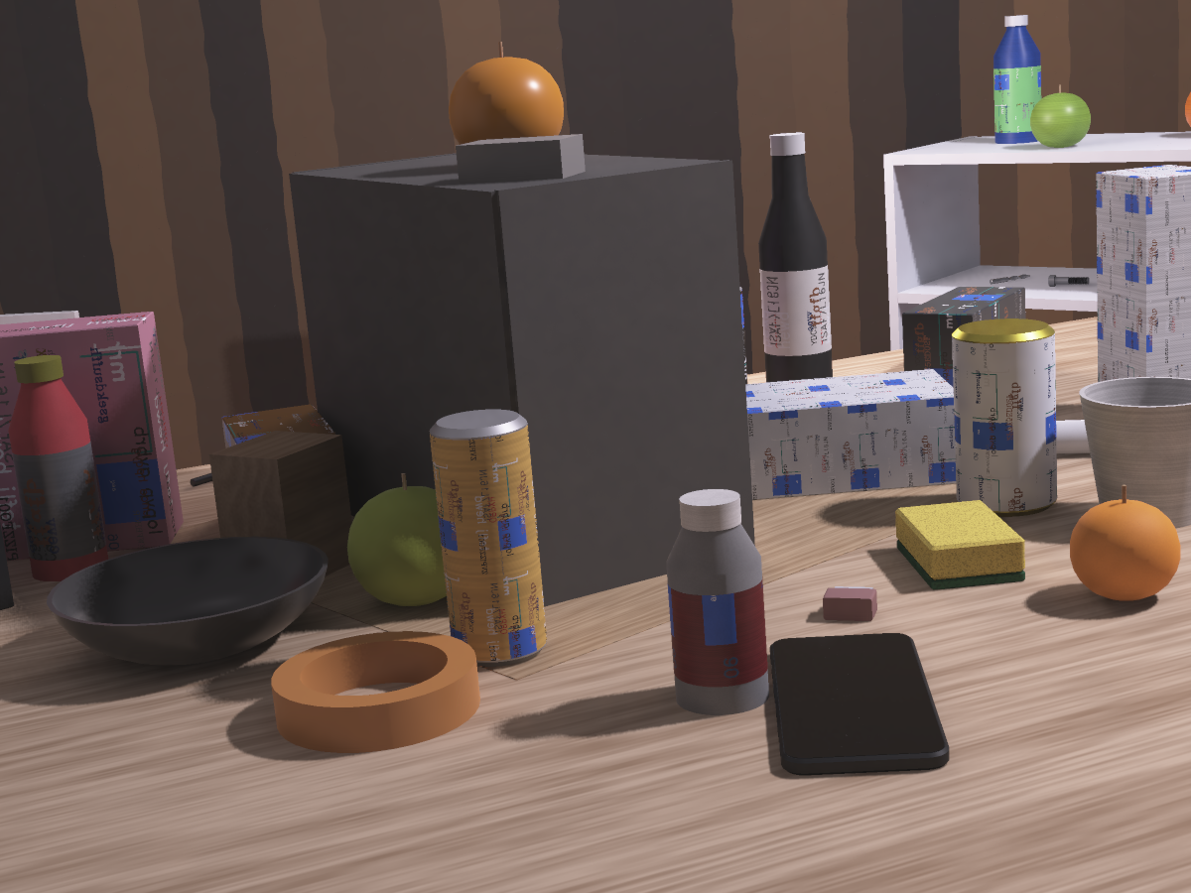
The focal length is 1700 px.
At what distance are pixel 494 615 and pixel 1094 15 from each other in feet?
11.349

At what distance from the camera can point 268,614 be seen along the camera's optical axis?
94.5 cm

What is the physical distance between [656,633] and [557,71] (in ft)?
10.046

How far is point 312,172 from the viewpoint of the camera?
1226 mm

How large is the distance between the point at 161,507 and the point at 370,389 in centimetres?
17.6

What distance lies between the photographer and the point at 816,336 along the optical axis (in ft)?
4.917

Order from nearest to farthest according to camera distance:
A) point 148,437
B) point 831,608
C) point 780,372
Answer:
1. point 831,608
2. point 148,437
3. point 780,372

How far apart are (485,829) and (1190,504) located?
1.806 feet

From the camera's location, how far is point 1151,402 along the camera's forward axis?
1.120 meters

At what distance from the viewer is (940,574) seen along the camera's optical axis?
3.254 ft

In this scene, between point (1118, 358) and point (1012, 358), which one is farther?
point (1118, 358)

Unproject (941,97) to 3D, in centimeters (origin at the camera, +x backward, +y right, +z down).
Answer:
(-397.1, 80.8, -81.5)

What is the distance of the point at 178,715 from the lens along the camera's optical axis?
2.943 feet

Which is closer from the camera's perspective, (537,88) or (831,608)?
(831,608)

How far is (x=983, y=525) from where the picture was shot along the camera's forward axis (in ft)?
3.349

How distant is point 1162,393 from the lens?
1.116 m

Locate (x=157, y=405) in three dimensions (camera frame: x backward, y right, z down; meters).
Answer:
(-1.212, -0.313, -0.029)
